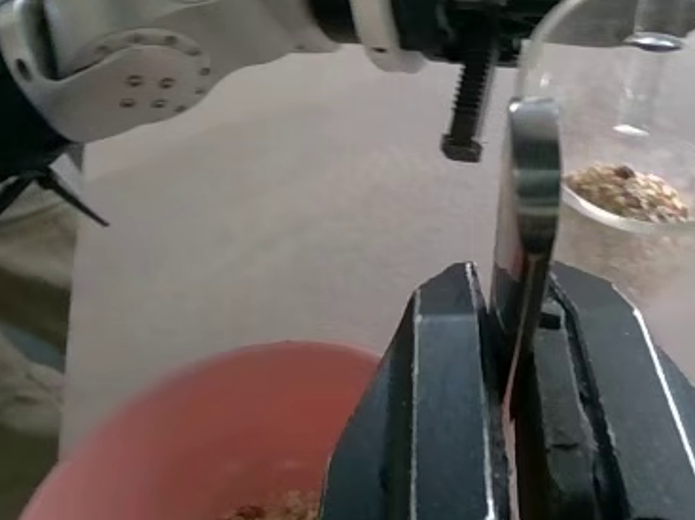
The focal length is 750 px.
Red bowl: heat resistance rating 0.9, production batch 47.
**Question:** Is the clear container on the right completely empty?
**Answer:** No, it has flaky food in it.

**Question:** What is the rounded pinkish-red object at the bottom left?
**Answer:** A bowl

**Question:** camera distance: the spot at pixel (122, 161) less than the spot at pixel (618, 430)? (yes/no)
**Answer:** no

**Question:** Which one is more distant from the lens: the spoon handle @ (529, 184) or the spot at pixel (358, 17)?
**Answer:** the spot at pixel (358, 17)

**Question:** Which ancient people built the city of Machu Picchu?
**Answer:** The Inca

**Question:** Depth comparison between the spot at pixel (343, 292) and the spot at pixel (345, 449): which is farther?
**Answer:** the spot at pixel (343, 292)

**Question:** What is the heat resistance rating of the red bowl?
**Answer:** 0.9

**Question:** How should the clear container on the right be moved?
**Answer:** Keep it upright and move it slowly so the contents don't spill.

**Question:** how far away is the spot at pixel (618, 430) from the spoon handle @ (529, 184)
**Answer:** 0.9 in

